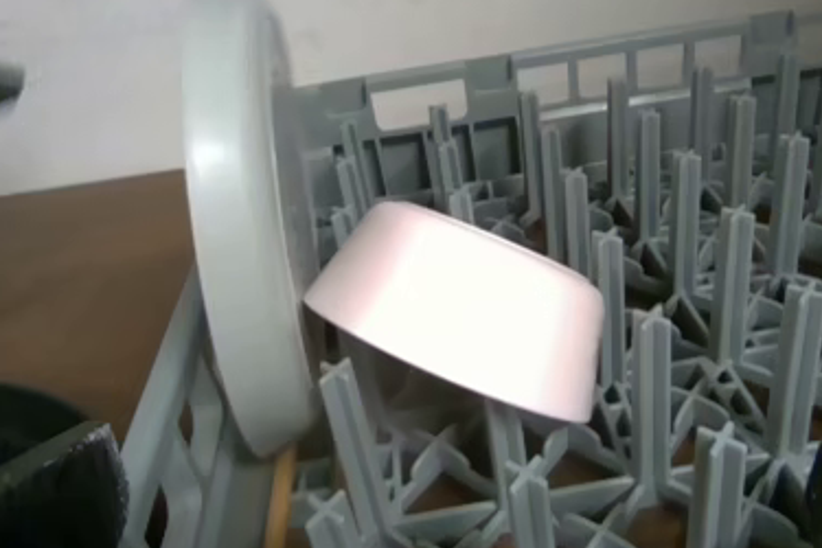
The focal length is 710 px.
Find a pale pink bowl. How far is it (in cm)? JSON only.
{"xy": [441, 292], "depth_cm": 23.6}
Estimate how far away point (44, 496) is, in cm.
7.6
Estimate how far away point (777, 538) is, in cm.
24.9
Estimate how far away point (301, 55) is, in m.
0.597
